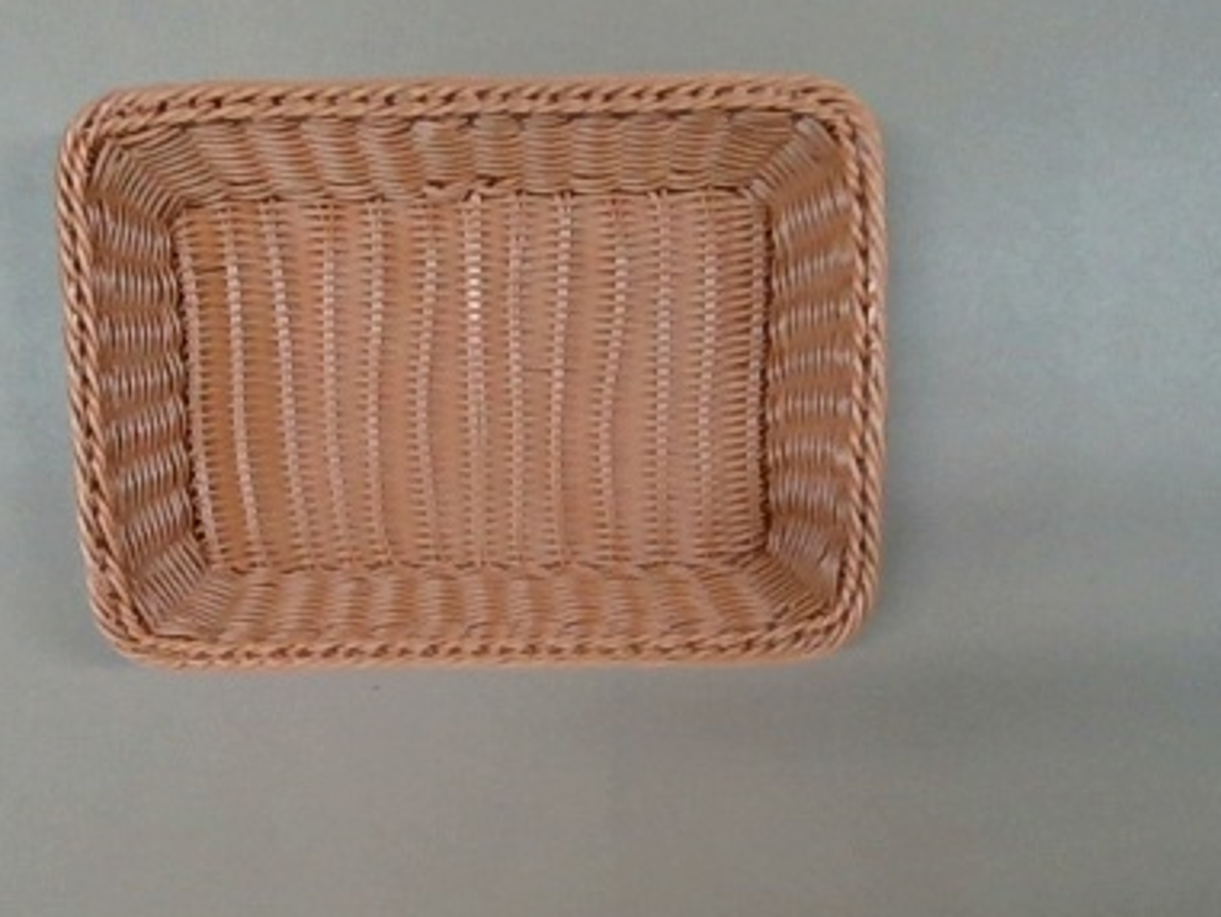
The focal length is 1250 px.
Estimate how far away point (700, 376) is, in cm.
58.5
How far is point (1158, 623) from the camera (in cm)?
60.9
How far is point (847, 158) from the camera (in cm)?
51.5
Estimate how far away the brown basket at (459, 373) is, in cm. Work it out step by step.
True span ≈ 34.4 cm
Opposite edges: (73, 373), (880, 367)
Span in the image = √((880 − 73)² + (373 − 367)²) = 807 px
Distance from the camera = focal length × true span ÷ span in the image = 1250 × 34.4 ÷ 807 = 53.3 cm
